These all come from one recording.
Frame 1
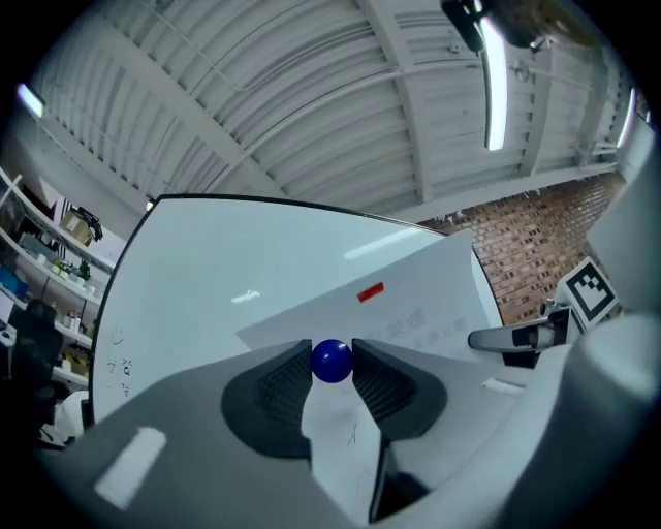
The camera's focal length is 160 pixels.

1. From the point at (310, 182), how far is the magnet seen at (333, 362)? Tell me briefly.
Close to 176cm.
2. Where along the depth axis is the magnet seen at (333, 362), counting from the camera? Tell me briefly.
About 9cm.
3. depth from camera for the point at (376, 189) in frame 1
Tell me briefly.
The depth is 166cm.
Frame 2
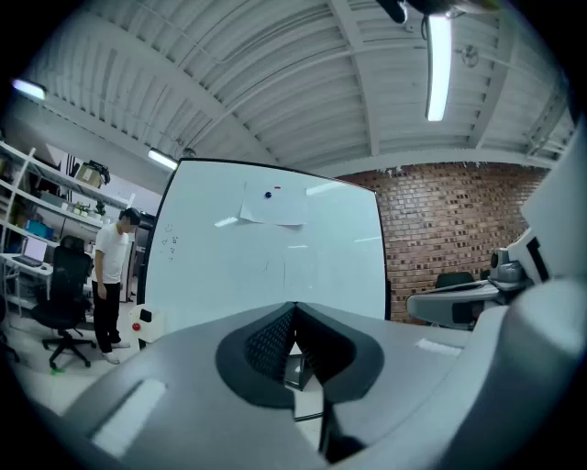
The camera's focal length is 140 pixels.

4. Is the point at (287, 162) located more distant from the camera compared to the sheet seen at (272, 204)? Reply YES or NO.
YES
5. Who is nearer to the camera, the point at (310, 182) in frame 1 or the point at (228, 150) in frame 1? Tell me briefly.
the point at (228, 150) in frame 1
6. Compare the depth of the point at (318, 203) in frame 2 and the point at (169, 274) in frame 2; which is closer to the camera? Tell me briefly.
The point at (169, 274) in frame 2 is closer to the camera.
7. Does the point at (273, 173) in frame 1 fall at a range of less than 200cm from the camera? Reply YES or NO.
YES
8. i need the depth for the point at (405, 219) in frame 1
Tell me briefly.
It's 158cm away.
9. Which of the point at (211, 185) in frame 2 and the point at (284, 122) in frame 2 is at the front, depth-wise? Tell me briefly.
The point at (211, 185) in frame 2 is nearer.
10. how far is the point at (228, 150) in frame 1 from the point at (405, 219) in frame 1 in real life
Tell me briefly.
Around 188cm.
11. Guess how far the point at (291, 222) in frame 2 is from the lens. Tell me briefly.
Roughly 60cm from the viewpoint.
